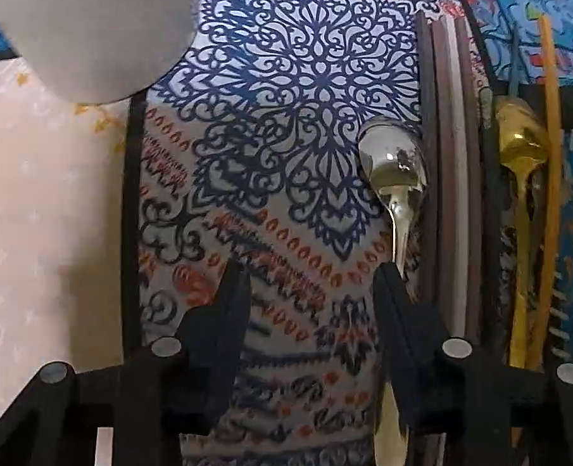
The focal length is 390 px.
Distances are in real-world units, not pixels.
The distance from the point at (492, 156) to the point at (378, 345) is 9.9 cm.
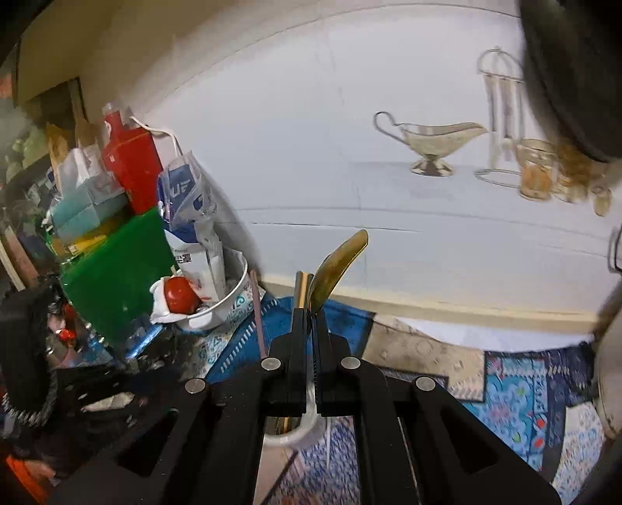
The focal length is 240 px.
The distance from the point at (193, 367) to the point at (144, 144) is 48.0 cm.
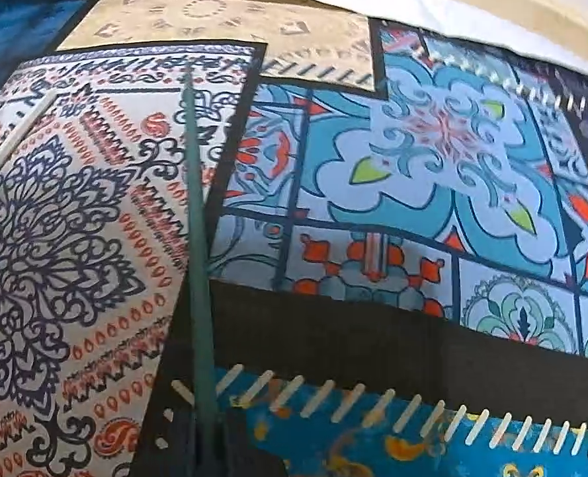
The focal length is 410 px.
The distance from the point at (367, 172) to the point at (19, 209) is 15.7 cm.
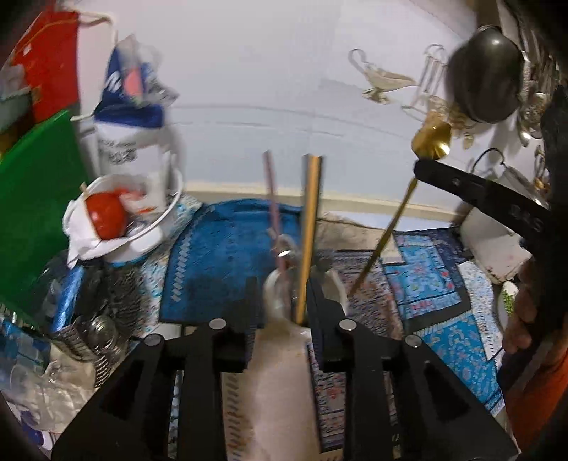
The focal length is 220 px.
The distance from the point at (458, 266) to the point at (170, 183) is 63.3 cm.
